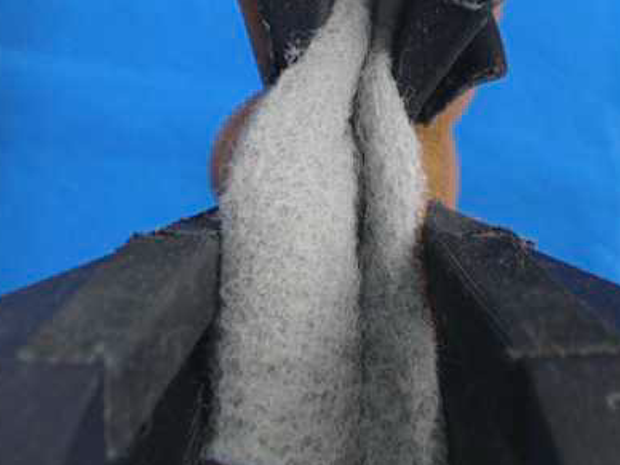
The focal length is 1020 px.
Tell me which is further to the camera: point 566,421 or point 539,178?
point 539,178

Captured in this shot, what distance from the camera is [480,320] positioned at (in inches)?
4.21

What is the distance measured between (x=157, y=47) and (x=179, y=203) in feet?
0.167

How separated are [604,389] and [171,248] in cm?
6.2

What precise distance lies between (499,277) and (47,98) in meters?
0.220

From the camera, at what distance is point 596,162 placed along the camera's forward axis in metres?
0.311

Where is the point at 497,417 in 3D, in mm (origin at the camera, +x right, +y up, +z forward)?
(19, -18, 101)

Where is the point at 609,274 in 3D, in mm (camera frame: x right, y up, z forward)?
(35, -5, 120)

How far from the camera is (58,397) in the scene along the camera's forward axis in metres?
0.088

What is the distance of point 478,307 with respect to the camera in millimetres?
108

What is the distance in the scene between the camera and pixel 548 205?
30.7 centimetres

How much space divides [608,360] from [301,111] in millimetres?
58

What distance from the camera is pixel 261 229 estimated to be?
5.04 inches

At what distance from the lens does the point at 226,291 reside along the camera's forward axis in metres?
0.128

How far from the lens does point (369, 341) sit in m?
0.130

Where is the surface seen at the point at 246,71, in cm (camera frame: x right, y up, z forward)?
(-2.0, 5.0, 31.3)

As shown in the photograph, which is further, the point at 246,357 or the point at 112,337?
the point at 246,357

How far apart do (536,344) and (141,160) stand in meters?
0.222

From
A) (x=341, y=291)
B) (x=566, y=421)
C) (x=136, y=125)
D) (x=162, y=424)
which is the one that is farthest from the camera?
(x=136, y=125)

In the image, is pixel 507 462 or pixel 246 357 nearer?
pixel 507 462

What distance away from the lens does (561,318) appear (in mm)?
104

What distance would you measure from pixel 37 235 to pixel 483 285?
20.9 cm

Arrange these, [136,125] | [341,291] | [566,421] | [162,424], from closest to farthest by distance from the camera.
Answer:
[566,421]
[162,424]
[341,291]
[136,125]
